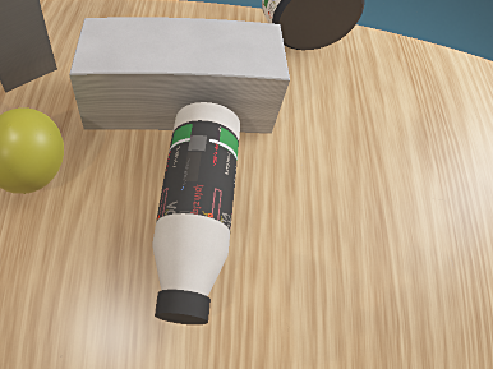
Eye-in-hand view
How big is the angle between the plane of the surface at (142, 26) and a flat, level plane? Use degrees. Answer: 0
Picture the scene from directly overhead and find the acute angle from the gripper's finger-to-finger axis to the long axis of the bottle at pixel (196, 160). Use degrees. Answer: 84
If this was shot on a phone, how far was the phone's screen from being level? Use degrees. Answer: 30
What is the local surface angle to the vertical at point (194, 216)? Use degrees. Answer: 89
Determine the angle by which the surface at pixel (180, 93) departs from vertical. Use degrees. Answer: 0
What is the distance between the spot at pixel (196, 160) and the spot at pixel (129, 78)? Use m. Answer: 0.07
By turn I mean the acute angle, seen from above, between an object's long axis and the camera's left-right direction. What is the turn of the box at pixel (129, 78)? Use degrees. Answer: 3
